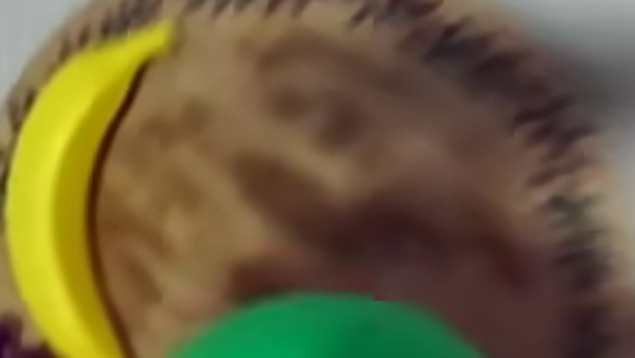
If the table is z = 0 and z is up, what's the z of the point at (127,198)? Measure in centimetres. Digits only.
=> 0.0
